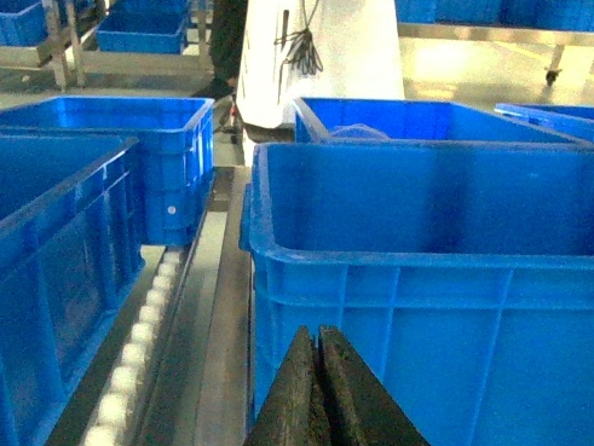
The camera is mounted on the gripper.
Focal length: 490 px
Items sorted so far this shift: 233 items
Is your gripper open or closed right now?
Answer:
My gripper looks closed, with its dark fingers meeting at the tip.
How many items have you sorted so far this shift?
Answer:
233 items
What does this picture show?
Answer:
It shows several blue plastic bins on a metal surface with a row of white rollers, seen from above my dark gripper fingers.
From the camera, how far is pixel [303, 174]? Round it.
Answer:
Roughly 57 cm.
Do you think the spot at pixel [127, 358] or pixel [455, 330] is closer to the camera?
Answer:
Pixel [455, 330].
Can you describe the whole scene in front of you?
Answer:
Large blue plastic bins stand on the left and right, with a strip of small white rollers running between them. More blue bins sit further back, along with metal framing and a tall pale object with dark strands hanging on it. My dark gripper fingers reach up from the bottom of the view.
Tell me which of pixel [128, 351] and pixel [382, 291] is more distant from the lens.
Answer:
Pixel [128, 351].
